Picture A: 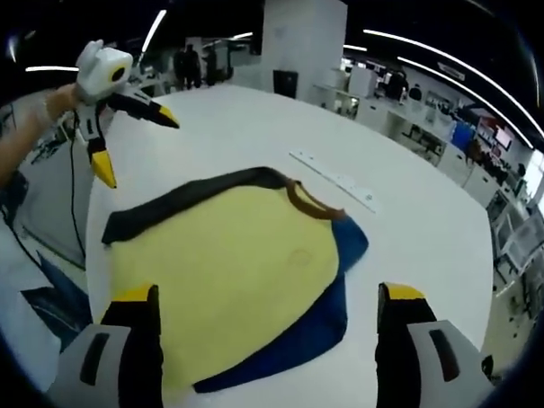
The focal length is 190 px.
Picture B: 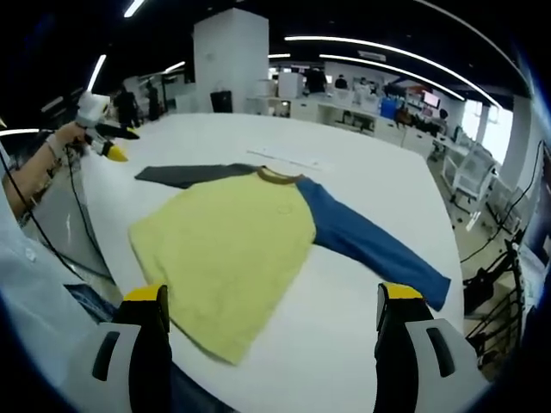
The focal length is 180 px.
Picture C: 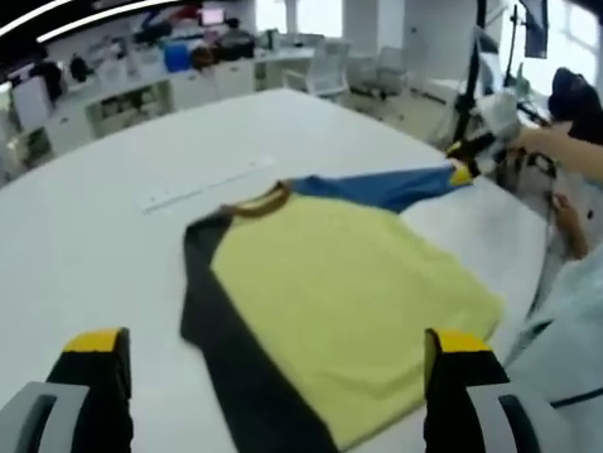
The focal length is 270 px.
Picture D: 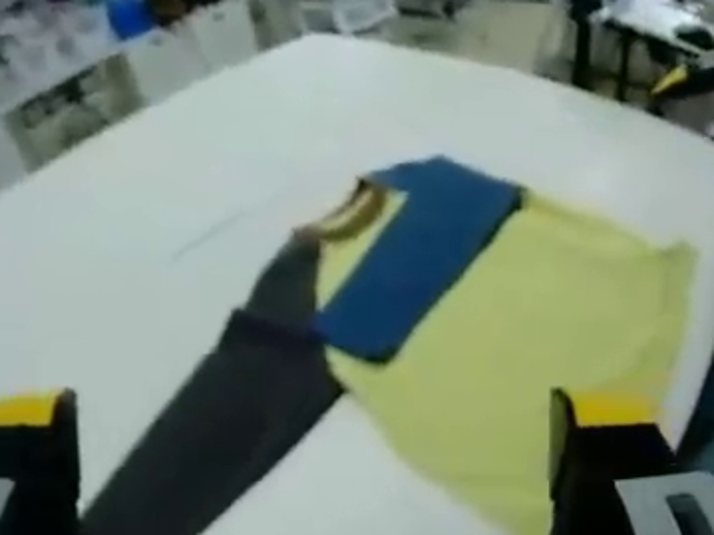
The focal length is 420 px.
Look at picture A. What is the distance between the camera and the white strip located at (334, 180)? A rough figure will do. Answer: around 45 centimeters
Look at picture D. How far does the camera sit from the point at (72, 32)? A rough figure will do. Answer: around 162 centimeters
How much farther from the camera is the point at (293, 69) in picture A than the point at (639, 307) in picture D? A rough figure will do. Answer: 205 centimeters
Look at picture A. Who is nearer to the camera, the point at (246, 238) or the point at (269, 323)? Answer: the point at (269, 323)
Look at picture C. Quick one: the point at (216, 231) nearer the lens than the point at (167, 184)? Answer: yes
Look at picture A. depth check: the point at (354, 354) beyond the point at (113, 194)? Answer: no
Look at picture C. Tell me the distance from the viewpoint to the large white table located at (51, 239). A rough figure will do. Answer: around 37 centimeters
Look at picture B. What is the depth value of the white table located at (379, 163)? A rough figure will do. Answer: around 60 centimeters
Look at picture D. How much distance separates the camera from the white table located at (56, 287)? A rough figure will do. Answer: around 49 centimeters
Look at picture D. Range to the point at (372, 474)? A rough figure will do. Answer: around 30 centimeters
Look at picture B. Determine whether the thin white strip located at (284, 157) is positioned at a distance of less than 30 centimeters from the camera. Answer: no
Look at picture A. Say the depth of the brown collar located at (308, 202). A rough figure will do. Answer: around 37 centimeters
